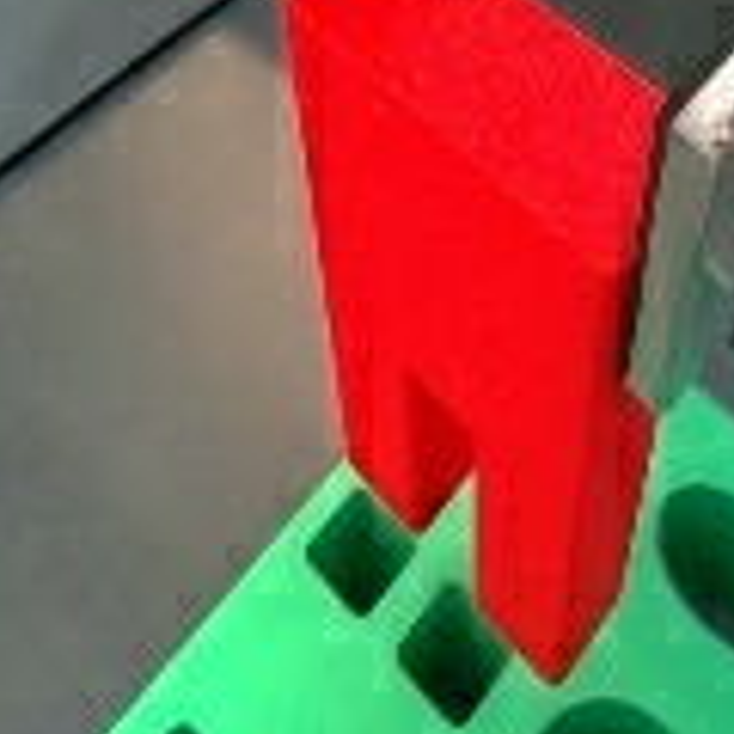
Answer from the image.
Is the surface at [363, 584] more remote from the camera than the surface at [321, 82]?
A) Yes
B) No
Answer:
A
the surface at [633, 449] or the surface at [107, 39] nearer to camera
A) the surface at [107, 39]
B) the surface at [633, 449]
Answer:
B
What's the length of the vector from the surface at [712, 516] to the surface at [363, 584]?
A) 0.121 m
B) 0.082 m
Answer:
A
